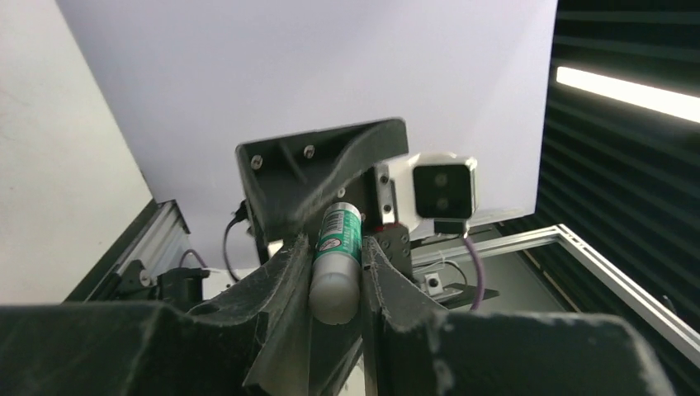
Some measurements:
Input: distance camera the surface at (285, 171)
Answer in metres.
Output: Estimated at 0.189 m.
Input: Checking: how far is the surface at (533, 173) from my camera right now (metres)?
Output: I'd say 0.956 m.
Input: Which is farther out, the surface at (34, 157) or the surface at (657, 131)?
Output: The more distant is the surface at (657, 131).
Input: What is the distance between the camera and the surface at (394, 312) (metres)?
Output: It's about 0.072 m away.
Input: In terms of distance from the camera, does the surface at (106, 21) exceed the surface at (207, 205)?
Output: No.
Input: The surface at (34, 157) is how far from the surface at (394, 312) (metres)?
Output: 0.581 m or so.
